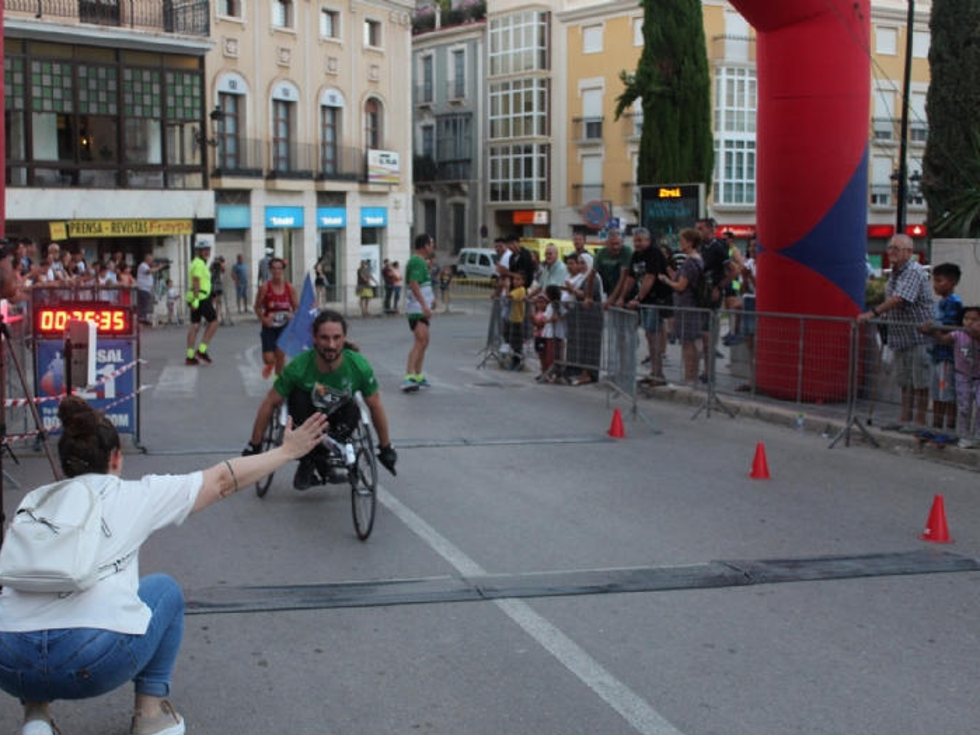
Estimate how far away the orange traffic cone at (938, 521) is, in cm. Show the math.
Opposite edges: (936, 494), (947, 543)
Physical size ≈ 31.2 cm
Size in pixels = √((947 − 936)² + (543 − 494)²) = 50 px
Focal length ≈ 1170 px
Depth = focal length × physical size / size in pixels = 1170 × 31.2 / 50 = 730.1 cm
